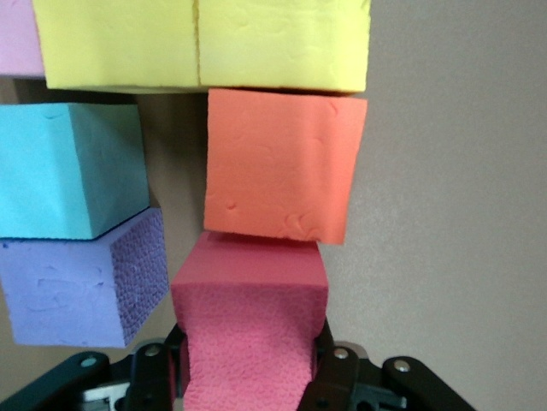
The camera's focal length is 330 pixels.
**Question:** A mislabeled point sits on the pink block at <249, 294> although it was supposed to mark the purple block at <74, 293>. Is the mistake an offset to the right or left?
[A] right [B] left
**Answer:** A

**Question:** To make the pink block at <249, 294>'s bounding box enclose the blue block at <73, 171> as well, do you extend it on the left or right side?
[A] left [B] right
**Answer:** A

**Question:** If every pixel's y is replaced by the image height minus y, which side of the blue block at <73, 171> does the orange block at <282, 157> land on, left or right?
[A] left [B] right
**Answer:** B

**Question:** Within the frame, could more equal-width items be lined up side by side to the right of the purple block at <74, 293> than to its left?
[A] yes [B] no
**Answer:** A

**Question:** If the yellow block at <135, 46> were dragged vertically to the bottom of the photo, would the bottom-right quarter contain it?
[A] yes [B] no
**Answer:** B

